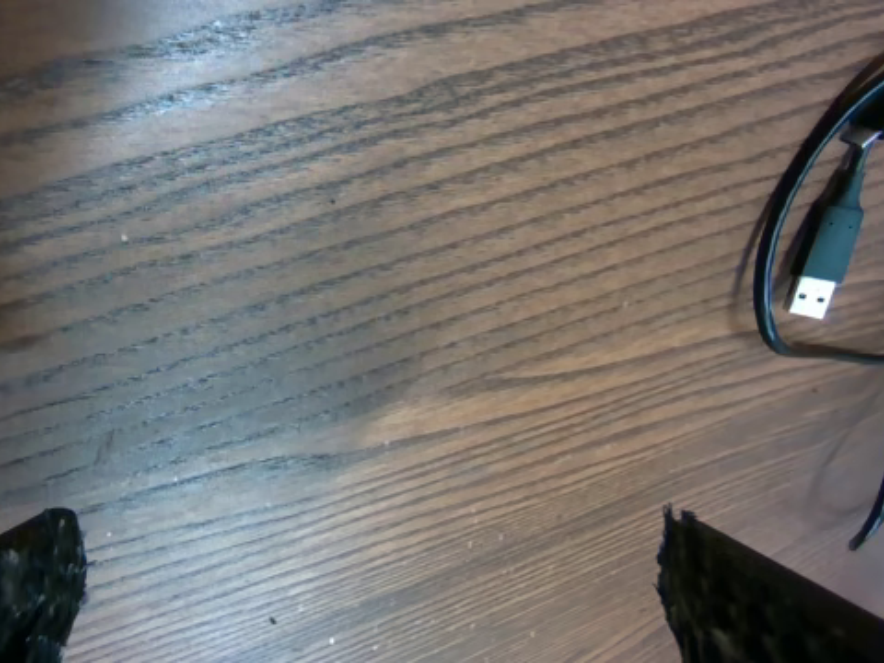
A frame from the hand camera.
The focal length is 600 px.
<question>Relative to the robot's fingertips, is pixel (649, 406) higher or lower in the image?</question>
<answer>higher</answer>
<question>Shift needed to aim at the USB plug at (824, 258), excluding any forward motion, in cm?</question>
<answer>right by 15 cm and up by 1 cm</answer>
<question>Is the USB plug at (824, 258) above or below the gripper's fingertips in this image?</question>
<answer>above</answer>
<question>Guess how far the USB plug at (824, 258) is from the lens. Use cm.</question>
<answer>about 20 cm</answer>
